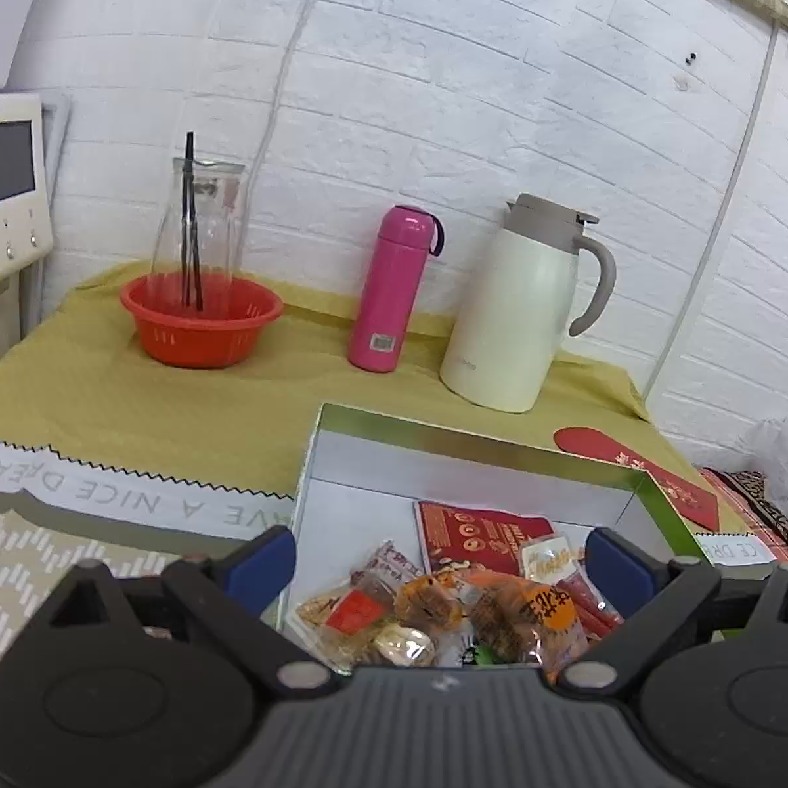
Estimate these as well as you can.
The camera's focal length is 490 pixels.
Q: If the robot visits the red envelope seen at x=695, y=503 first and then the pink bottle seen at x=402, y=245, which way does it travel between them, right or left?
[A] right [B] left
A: [B]
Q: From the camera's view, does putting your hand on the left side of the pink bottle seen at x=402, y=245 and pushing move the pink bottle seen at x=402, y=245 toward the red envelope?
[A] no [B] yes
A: [B]
